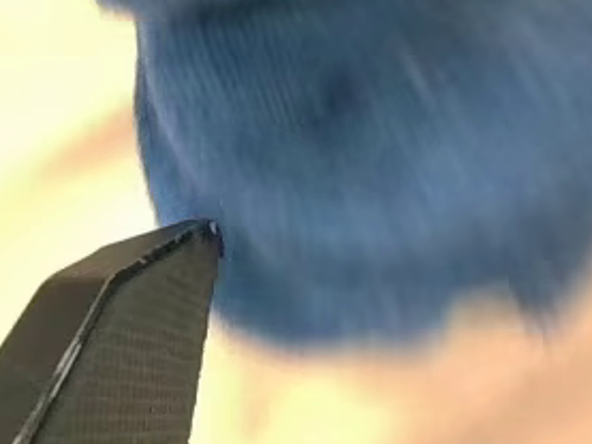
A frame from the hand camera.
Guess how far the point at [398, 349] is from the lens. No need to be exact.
Approx. 12cm.
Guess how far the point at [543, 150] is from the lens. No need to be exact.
Approx. 11cm.
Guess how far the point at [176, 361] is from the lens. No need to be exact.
Approx. 9cm.
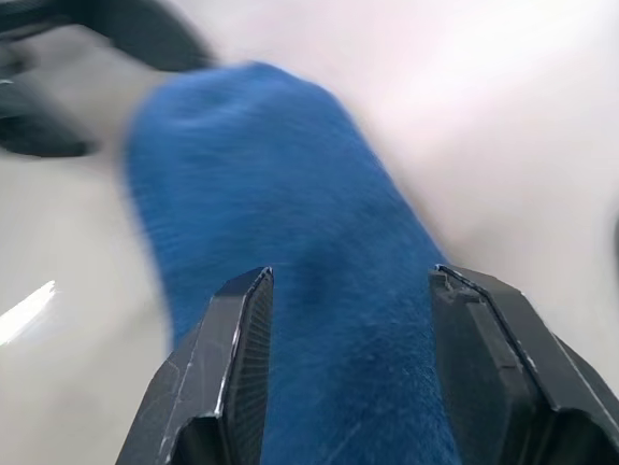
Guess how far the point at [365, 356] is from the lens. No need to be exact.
Approx. 11cm.
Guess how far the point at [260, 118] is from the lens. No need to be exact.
Approx. 14cm.
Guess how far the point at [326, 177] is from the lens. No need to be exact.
Approx. 13cm.
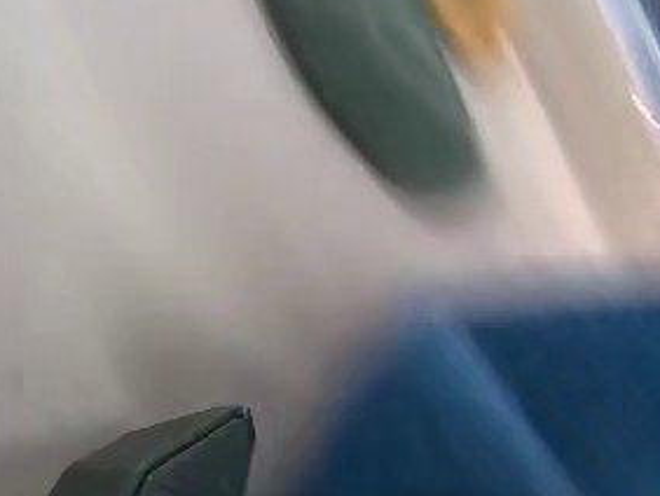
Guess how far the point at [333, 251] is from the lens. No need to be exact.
Approx. 15cm.
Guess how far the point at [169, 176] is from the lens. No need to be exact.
Approx. 13cm.
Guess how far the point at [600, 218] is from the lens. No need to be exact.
Approx. 32cm.
